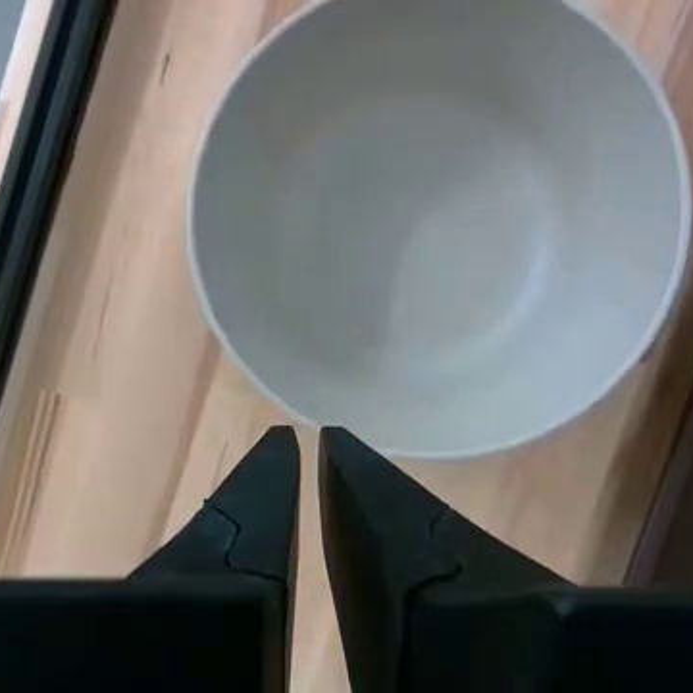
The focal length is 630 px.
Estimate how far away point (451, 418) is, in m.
0.228
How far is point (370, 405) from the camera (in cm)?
23.9
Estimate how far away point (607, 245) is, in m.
0.233
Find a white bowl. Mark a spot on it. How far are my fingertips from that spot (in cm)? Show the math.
Where the fingertips would meet: at (316, 460), depth ≈ 11.0 cm
White bowl: at (439, 195), depth ≈ 27.2 cm
Ahead = object depth - fingertip depth = 27.2 - 11.0 = 16.2 cm
Right of the fingertips ≈ 6.9 cm
Down from the fingertips ≈ -8.7 cm
Total distance = √(ahead² + right² + down²) = √(16.2² + 6.9² + (-8.7)²) = 19.6 cm
